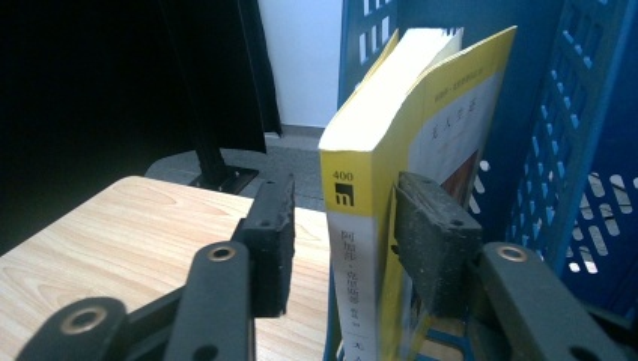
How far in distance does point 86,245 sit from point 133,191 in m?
0.12

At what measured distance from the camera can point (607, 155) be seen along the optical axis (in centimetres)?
18.9

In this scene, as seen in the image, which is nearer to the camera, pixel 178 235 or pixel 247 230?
pixel 247 230

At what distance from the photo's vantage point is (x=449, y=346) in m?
0.25

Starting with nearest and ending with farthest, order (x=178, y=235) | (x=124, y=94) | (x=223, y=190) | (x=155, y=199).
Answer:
(x=178, y=235)
(x=155, y=199)
(x=124, y=94)
(x=223, y=190)

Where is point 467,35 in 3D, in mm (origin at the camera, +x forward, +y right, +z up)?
(184, 84, 82)

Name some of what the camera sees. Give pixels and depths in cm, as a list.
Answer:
- blue perforated file rack (587, 151): 10.0 cm

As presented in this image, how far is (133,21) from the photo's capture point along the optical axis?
4.200 feet

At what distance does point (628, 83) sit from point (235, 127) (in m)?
1.44

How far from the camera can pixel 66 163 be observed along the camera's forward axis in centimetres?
114.2

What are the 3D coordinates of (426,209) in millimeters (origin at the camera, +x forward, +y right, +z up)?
(79, 26, -7)

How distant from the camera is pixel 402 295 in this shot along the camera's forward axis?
154 mm

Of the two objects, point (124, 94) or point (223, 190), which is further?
point (223, 190)

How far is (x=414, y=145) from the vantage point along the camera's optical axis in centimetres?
12.6

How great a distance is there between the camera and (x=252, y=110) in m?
1.41

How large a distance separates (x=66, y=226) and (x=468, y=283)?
543 mm

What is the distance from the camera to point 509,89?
0.19 meters

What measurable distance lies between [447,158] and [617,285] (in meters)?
0.18
